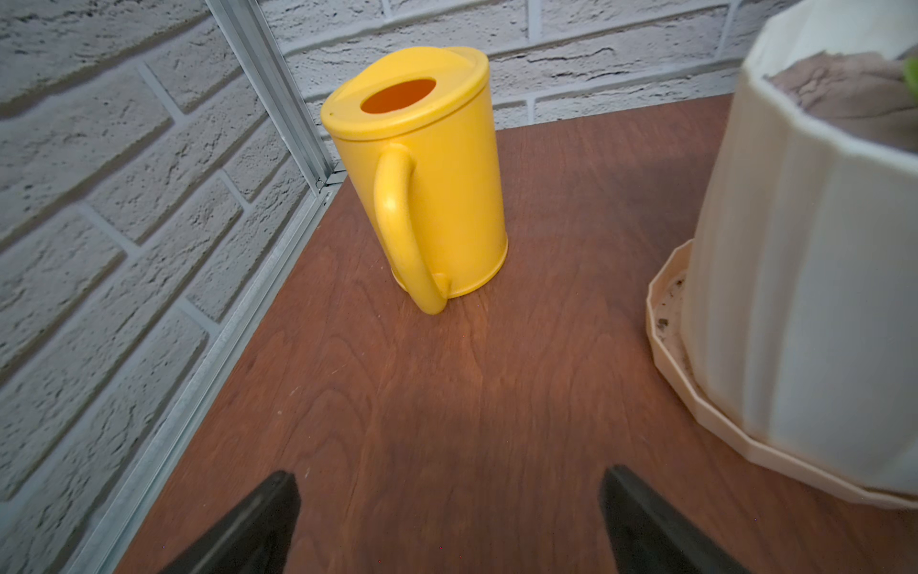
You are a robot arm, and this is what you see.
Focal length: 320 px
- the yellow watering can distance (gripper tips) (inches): 6
